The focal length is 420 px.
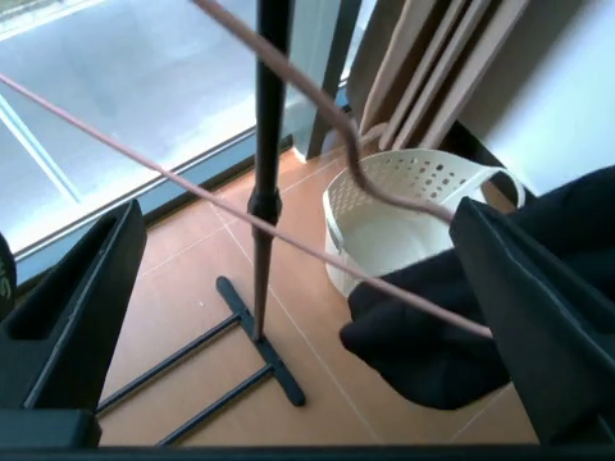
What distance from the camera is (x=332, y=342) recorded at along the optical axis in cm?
117.0

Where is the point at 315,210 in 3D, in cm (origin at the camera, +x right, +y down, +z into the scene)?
(2.3, -6.5, 137.3)

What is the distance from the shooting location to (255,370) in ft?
3.61

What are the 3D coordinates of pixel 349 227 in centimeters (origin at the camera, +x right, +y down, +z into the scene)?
(12.5, -1.0, 132.0)

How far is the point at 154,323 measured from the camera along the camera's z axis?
3.709 feet

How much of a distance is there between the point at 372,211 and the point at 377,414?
586 mm

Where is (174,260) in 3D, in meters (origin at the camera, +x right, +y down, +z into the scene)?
(-0.401, 0.091, 1.226)

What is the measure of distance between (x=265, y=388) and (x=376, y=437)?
11.88 inches

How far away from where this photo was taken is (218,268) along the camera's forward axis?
123.0 centimetres

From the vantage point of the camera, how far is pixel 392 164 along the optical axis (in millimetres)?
1151

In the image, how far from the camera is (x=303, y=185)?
4.639 ft

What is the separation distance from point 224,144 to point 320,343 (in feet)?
2.33

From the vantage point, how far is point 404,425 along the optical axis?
1.08 meters

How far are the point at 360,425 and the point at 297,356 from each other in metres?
0.23

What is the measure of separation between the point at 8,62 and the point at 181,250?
2.184ft

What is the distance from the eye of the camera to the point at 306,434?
3.434 ft

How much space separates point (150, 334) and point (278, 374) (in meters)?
0.37

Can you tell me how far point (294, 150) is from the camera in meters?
1.48
